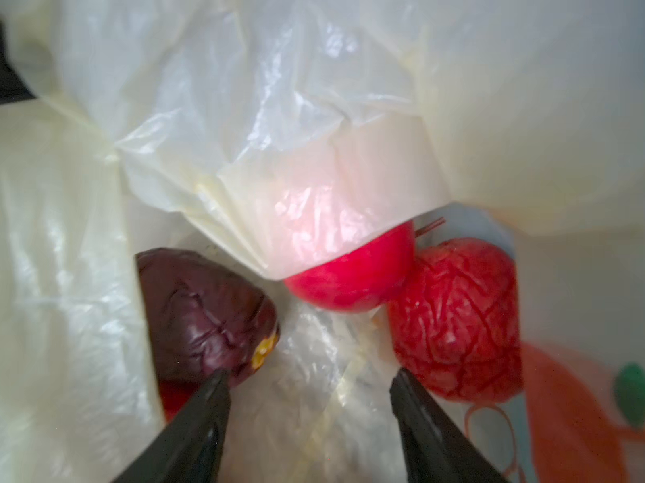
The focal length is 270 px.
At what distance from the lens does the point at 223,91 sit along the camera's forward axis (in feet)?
0.22

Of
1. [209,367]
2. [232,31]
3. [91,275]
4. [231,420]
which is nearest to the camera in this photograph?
[232,31]

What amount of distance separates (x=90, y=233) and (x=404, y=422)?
11.6 centimetres

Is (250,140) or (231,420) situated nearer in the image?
(250,140)

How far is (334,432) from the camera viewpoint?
0.16 metres

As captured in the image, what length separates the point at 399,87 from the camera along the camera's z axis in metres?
0.06

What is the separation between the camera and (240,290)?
124 millimetres

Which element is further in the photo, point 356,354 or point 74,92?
point 356,354

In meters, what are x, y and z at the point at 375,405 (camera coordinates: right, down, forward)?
(0.031, 0.091, 0.163)

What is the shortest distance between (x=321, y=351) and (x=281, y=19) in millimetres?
154

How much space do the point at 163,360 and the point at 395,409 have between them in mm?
91

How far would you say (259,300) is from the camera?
0.417 feet

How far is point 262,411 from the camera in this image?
16.3cm

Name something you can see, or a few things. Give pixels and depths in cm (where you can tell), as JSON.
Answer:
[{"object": "smooth red apple", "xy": [352, 285]}, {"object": "wrinkled dark purple fruit", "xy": [201, 309], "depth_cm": 11.2}, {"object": "wrinkled red fruit", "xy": [457, 318], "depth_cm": 10.8}]

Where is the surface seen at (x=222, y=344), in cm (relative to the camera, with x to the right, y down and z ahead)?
(-4.1, 4.0, 11.1)

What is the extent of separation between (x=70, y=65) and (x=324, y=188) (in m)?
0.07

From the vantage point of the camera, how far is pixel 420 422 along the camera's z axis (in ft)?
0.25

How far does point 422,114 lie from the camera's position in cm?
6.9
